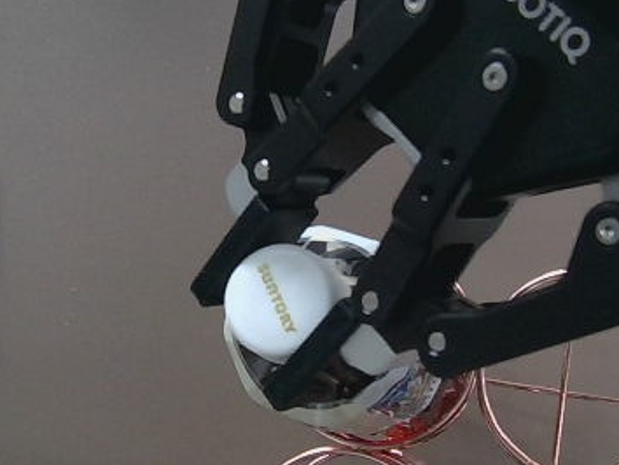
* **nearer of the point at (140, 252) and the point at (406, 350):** point at (406, 350)
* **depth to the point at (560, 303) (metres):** 0.166
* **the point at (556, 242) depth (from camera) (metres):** 0.468
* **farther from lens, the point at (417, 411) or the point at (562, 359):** point at (562, 359)
